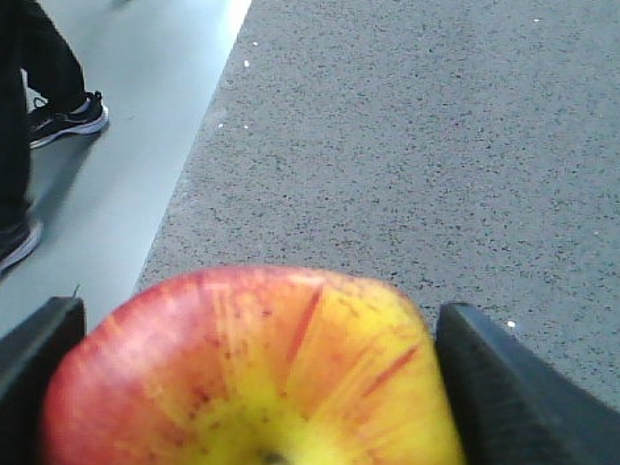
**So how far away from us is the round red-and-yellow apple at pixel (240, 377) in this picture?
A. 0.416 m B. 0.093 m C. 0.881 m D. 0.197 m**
B. 0.093 m

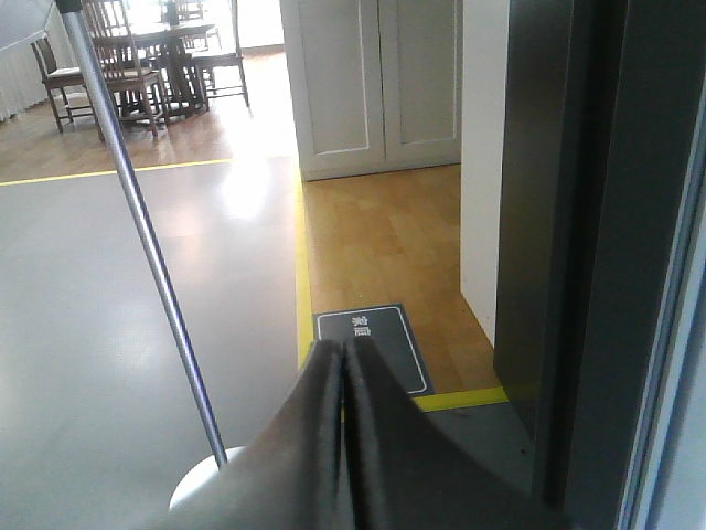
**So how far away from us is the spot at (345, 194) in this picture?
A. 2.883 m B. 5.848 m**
A. 2.883 m

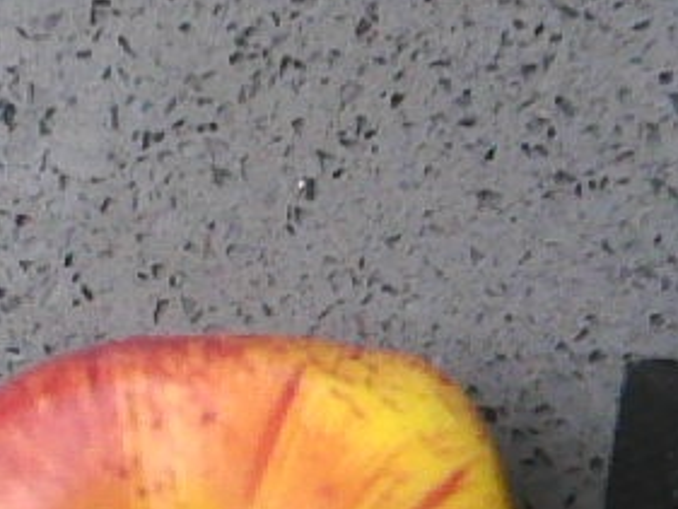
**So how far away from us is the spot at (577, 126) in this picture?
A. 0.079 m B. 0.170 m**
B. 0.170 m

